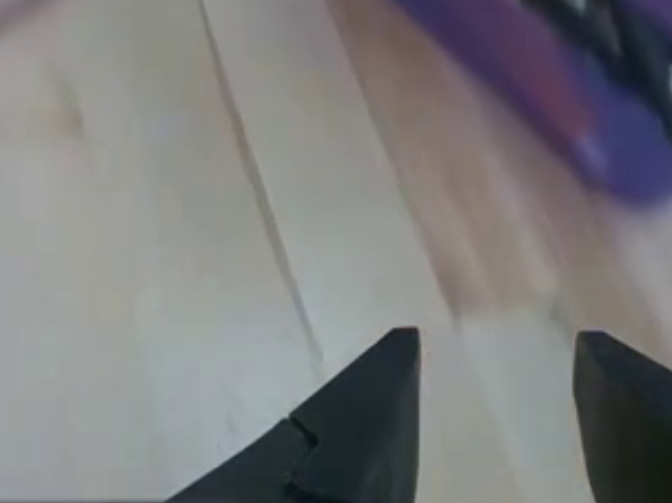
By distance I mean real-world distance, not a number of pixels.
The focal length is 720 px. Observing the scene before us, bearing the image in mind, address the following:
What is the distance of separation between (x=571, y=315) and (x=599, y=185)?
0.054 metres

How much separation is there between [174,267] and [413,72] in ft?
0.378

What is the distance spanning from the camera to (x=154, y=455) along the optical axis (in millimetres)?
172

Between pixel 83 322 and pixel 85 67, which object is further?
pixel 85 67

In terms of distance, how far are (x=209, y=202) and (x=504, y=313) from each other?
0.311 feet

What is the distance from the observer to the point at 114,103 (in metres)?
0.210

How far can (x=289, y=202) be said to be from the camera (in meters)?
0.214

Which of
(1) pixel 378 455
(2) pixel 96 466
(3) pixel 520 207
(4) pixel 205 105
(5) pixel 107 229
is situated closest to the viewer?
(1) pixel 378 455

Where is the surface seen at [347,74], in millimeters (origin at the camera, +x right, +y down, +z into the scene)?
(4, -60, 244)

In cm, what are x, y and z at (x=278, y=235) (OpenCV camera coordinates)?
(-1.6, -0.4, 20.8)

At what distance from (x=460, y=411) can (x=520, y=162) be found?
0.322 ft

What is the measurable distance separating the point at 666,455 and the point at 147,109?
0.177 metres

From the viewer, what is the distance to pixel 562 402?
0.215 m

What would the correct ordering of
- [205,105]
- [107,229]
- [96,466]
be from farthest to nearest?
[205,105] > [107,229] > [96,466]

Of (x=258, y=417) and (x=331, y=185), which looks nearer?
(x=258, y=417)

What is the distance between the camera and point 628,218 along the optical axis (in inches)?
10.27

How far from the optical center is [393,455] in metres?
0.076

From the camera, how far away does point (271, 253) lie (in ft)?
0.673

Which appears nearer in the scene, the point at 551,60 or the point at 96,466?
the point at 96,466

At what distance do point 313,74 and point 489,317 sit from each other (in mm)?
98

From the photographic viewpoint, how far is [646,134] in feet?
0.747

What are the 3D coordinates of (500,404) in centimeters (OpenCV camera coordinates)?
(4.8, 4.5, 20.8)

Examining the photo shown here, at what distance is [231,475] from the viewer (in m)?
0.066
